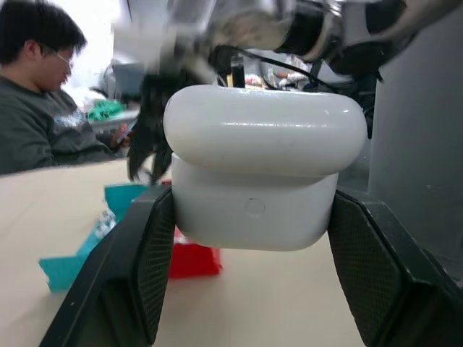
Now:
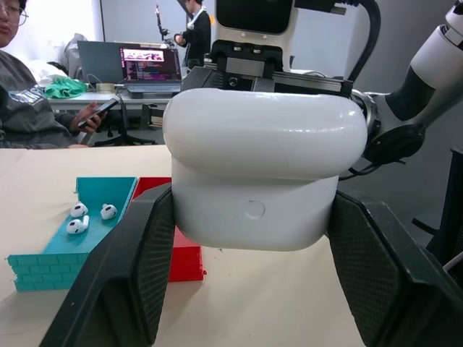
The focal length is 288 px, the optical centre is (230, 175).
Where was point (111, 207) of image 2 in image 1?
hidden
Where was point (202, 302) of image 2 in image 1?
[218, 297]
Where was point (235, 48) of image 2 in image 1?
moved
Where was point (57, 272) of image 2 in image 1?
hidden
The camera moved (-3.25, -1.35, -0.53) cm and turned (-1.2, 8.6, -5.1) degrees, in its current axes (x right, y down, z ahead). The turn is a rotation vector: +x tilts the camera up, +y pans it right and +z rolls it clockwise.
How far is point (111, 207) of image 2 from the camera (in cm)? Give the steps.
Same point in image 1: hidden, so can't triangulate
Depth by eye: about 36.2 cm
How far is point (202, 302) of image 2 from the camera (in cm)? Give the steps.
Same point in image 1: (218, 297)
Lens distortion: small
Without the rotation = (218, 297) rotated by (1.2, -8.6, 5.1) degrees = (164, 289)
Parallax in x = 164 - 202 = -38 px
Pixels from centre = 164 - 230 = -66 px
Depth = (focal length * move right - pixels from centre * move ahead) / parallax = (288 * (-3.25) - (-66) * (-0.53)) / (-38) = (-936 - 34.98) / (-38) = -970.98 / (-38) = 25.6 cm
